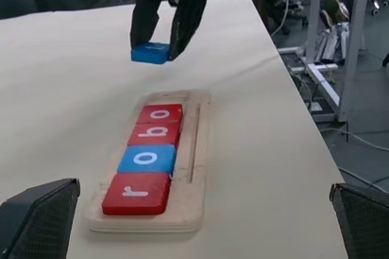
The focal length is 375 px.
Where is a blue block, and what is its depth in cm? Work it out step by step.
Pixel: (152, 52)
Endpoints: (130, 53), (168, 53)
Span in the image = 168 - 130 = 38 px
Actual span ≈ 3.5 cm
Distance from the camera = focal length × actual span / span in the image = 375 × 3.5 / 38 = 34.5 cm
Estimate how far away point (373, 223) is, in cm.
8.2
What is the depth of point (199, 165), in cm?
21.3
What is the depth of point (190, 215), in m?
0.177
